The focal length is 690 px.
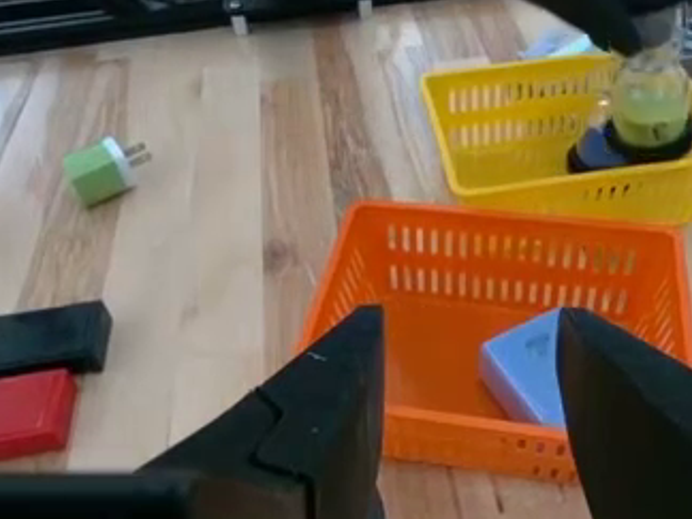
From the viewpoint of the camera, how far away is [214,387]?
1.119 ft

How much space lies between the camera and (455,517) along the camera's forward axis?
28.2 centimetres

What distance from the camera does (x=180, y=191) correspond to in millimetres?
449

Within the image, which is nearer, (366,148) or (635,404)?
(635,404)

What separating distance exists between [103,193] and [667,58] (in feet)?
1.098

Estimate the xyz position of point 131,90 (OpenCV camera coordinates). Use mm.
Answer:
(-164, -131, 543)

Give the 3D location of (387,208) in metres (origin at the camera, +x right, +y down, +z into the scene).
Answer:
(0.020, -0.025, 0.331)

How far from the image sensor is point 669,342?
277 millimetres

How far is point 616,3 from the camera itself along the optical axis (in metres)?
0.277

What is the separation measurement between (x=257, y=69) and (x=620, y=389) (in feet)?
1.657

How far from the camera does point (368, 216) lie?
33.6 cm

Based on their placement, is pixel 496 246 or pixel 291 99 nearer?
pixel 496 246

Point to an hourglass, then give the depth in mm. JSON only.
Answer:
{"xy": [652, 107], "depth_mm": 335}

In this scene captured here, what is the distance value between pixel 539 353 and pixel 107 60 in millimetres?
448

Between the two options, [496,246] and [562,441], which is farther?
[496,246]

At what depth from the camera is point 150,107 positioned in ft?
1.716

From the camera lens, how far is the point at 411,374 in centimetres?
33.1

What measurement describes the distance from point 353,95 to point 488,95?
0.124 metres
